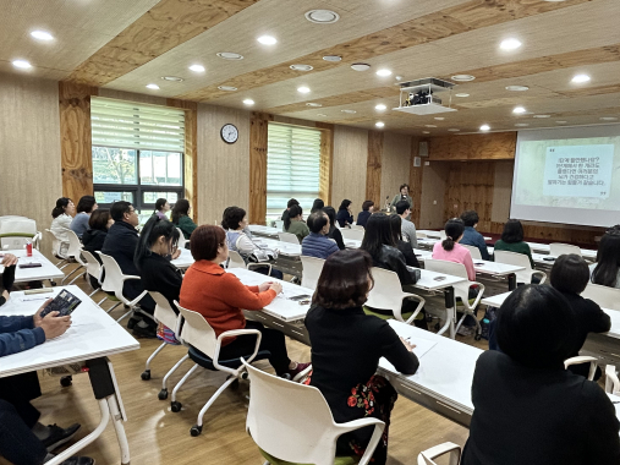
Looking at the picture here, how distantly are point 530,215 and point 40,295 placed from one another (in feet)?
31.2

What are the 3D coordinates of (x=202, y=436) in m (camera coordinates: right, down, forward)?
(-0.63, 1.21, 2.72)

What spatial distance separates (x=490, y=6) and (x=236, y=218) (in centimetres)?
300

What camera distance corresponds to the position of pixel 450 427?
9.24 ft

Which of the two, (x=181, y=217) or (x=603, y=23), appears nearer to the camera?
(x=603, y=23)

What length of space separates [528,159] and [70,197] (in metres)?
8.90

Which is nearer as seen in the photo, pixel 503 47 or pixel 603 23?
pixel 603 23

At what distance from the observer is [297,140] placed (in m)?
10.1

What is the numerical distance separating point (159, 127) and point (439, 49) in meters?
5.45

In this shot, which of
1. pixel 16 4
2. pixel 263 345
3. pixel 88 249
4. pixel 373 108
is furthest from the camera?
pixel 373 108

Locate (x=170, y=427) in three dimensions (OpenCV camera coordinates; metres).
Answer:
(-0.84, 1.20, 2.81)

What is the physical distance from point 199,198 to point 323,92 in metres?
3.12

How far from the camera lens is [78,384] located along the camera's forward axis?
3359 millimetres

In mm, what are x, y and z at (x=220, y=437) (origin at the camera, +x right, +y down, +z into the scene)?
(-523, 1217, 2704)

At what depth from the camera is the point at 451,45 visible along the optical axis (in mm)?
4224

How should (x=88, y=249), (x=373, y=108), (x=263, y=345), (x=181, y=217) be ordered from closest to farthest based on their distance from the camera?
(x=263, y=345) → (x=88, y=249) → (x=181, y=217) → (x=373, y=108)

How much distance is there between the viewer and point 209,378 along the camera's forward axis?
351cm

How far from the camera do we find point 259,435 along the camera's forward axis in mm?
1748

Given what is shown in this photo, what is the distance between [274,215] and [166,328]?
22.2 ft

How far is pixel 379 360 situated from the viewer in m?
1.91

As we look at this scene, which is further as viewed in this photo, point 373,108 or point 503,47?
point 373,108

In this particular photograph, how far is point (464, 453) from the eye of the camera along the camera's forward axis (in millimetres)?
1377

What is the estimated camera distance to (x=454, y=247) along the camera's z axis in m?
4.30
